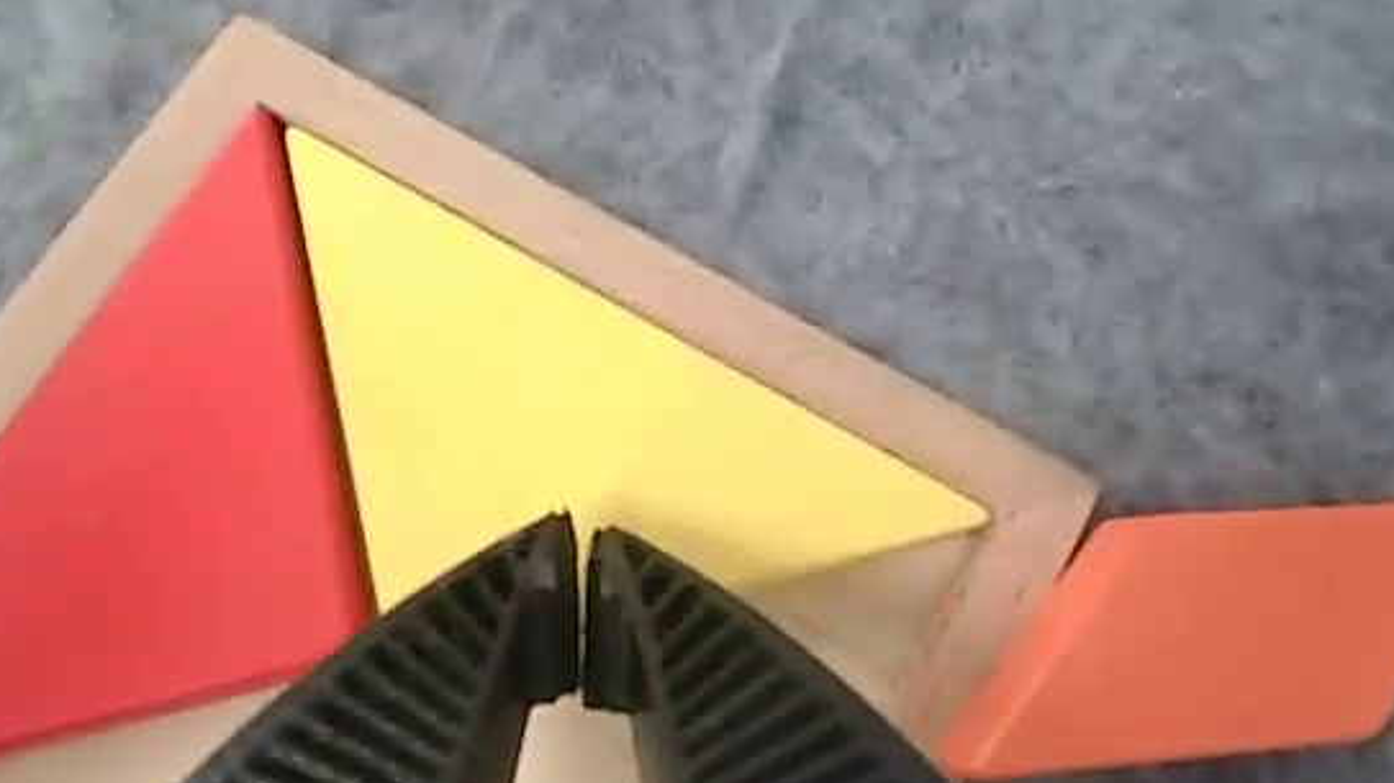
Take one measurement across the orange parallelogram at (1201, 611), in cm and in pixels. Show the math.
True size ≈ 2.5 cm
Edge pixels: (1192, 515), (1215, 755)
Size in the image = √((1215 - 1192)² + (755 - 515)²) = 241 px
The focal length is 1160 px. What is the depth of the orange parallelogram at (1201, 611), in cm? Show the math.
Distance from the camera = focal length × true size / size in the image = 1160 × 2.5 / 241 = 12.0 cm
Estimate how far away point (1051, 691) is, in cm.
12.0
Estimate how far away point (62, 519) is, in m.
0.134
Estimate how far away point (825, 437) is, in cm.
14.0
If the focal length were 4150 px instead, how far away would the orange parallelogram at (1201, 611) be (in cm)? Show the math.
Distance from the camera = focal length × true size / size in the image = 4150 × 2.5 / 241 = 43.0 cm
